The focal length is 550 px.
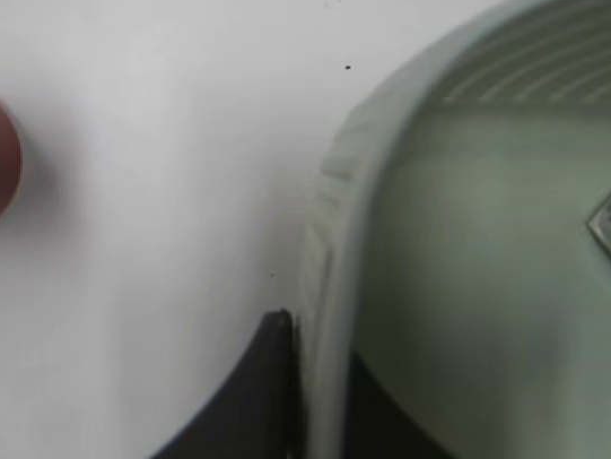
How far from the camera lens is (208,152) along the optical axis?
0.626ft

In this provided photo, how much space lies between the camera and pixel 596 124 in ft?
0.594

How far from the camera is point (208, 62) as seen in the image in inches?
7.31

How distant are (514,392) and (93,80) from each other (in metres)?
0.172

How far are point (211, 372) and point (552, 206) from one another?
0.129 m

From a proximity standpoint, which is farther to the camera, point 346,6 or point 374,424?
point 346,6

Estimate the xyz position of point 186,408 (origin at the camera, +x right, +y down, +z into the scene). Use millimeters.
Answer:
(-43, 64, 203)

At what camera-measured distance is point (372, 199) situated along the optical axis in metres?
0.174

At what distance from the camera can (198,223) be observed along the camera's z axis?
0.194 m

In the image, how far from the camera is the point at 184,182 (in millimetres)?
191

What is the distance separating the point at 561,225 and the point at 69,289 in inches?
6.52

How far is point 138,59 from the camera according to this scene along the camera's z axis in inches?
7.16

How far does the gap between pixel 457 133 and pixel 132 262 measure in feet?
0.385

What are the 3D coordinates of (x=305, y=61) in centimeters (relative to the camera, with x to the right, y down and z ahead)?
(0.0, -5.8, 19.0)

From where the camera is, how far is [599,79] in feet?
0.583

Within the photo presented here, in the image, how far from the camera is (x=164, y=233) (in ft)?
0.634

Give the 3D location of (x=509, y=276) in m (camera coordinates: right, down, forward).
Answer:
(0.065, 0.015, 0.182)

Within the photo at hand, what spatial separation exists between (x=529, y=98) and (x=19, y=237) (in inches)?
6.81

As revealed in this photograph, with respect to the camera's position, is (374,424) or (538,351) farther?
(538,351)

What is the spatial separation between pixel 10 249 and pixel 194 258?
61 mm
